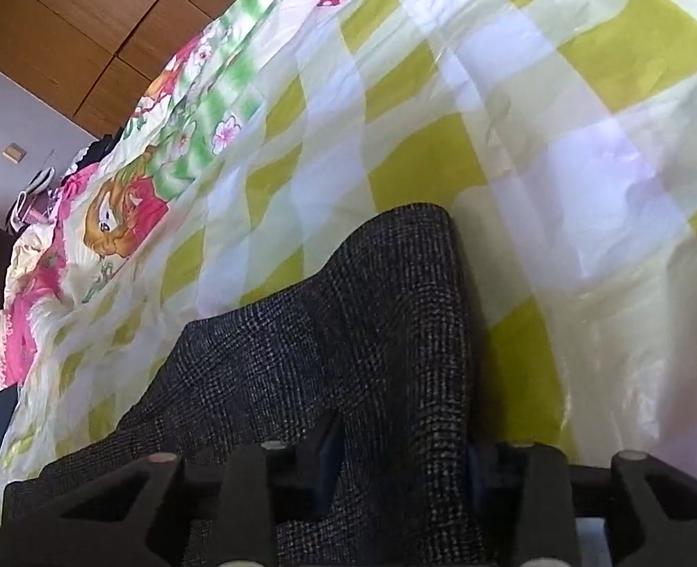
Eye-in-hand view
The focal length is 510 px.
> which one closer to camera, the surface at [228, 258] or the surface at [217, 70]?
surface at [228, 258]
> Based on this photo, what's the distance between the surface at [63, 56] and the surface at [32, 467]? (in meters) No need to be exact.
2.18
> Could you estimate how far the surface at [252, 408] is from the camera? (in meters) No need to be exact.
0.20
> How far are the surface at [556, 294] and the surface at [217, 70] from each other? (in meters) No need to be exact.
0.87
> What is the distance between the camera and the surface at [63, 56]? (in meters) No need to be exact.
2.00
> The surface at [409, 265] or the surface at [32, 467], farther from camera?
surface at [32, 467]
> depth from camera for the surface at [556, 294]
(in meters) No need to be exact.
0.14
